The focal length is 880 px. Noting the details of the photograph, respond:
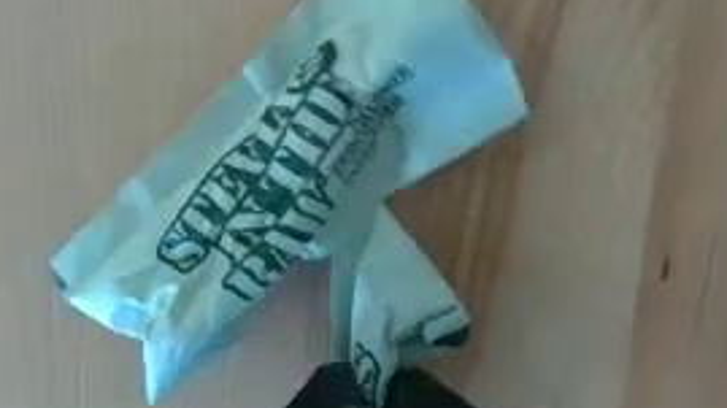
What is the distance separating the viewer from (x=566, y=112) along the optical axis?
4.40 inches

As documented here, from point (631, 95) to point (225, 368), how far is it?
0.062 metres

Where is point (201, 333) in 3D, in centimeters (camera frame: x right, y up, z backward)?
(-2.0, -1.6, -10.4)

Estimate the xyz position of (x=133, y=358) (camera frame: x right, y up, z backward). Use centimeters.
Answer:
(-3.0, -2.0, -11.2)

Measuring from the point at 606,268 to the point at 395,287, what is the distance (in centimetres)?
2.9

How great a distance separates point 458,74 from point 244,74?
2.5 cm

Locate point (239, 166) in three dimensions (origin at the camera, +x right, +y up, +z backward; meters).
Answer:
(-0.015, 0.004, -0.102)

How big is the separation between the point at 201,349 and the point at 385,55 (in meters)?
0.041

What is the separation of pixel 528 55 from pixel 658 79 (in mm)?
17

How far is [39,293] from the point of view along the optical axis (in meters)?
0.109

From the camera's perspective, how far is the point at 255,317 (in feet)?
0.368

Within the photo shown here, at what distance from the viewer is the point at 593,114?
0.369 feet

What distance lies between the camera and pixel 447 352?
0.378 feet

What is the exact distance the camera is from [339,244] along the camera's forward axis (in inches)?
4.15

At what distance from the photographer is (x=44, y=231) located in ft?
0.353

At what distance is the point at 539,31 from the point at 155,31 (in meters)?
0.046

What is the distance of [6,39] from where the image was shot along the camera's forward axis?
10.2 cm

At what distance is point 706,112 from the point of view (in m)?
0.114
